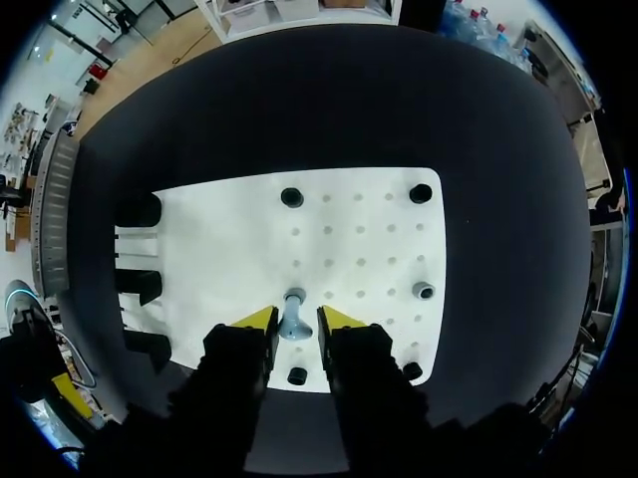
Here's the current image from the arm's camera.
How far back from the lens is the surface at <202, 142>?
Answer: 6.0 inches
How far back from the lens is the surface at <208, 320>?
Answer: 5.4 inches
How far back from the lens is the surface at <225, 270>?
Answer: 5.3 inches
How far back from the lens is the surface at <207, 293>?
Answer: 5.4 inches
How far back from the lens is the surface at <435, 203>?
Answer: 4.6 inches
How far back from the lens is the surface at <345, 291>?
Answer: 4.9 inches
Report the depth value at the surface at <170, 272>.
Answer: 5.6 inches
